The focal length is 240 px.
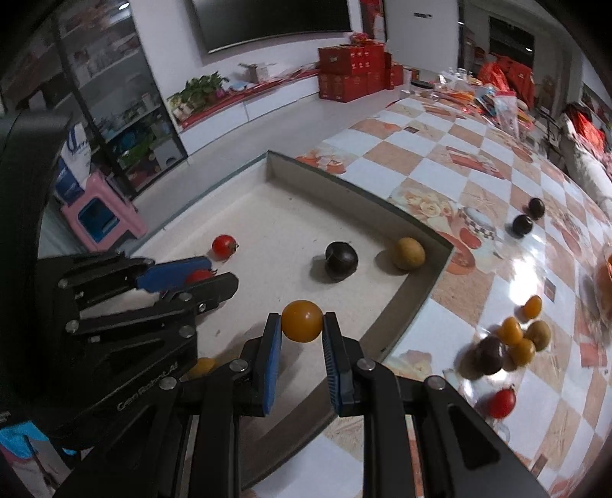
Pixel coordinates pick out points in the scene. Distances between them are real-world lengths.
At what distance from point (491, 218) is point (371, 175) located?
14.9 centimetres

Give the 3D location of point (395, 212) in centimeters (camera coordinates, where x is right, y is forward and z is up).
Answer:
(7.5, 17.1, 3.9)

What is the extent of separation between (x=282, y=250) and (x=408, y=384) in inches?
5.79

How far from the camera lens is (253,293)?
0.18m

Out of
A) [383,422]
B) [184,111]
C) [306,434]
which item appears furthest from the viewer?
[184,111]

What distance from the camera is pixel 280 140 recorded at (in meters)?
1.45

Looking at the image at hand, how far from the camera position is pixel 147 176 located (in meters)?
1.29

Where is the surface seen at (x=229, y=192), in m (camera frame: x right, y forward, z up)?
(-0.074, 0.231, 0.073)

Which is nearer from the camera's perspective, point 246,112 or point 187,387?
point 187,387

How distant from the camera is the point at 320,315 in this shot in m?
0.12

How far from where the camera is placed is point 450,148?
274 millimetres

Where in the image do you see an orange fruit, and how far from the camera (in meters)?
(302, 321), 0.114 meters

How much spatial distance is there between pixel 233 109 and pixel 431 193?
173.2 cm

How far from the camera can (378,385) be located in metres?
0.07

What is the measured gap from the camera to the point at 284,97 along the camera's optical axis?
5.445 ft

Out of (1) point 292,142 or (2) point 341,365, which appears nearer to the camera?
(2) point 341,365

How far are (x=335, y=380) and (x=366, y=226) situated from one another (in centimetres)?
15.1

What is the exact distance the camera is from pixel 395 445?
43mm
